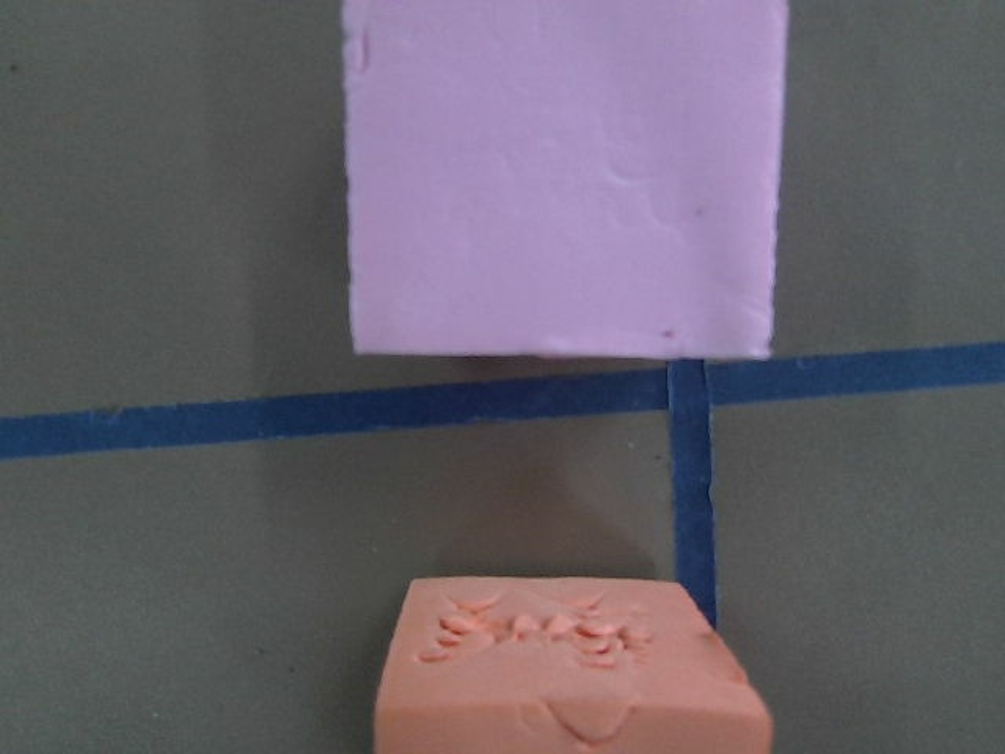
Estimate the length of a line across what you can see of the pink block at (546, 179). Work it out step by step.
Real size: about 6.2 cm
Edge pixels: (347, 179), (778, 179)
Size in pixels = 778 - 347 = 431 px
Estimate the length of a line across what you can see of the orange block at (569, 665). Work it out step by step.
Real size: about 6.1 cm
Edge pixels: (385, 665), (740, 665)
Size in pixels = 740 - 385 = 355 px
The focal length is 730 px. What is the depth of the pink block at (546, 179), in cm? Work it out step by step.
Distance from the camera = focal length * real size / size in pixels = 730 * 6.2 / 431 = 10.5 cm
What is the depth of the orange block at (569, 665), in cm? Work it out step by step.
Distance from the camera = focal length * real size / size in pixels = 730 * 6.1 / 355 = 12.5 cm
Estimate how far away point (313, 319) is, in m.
0.165
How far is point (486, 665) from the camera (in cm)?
12.5
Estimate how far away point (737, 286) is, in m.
0.107
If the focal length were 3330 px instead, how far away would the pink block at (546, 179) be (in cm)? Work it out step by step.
Distance from the camera = focal length * real size / size in pixels = 3330 * 6.2 / 431 = 47.9 cm
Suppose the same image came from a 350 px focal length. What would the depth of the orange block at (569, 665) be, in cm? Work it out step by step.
Distance from the camera = focal length * real size / size in pixels = 350 * 6.1 / 355 = 6.0 cm
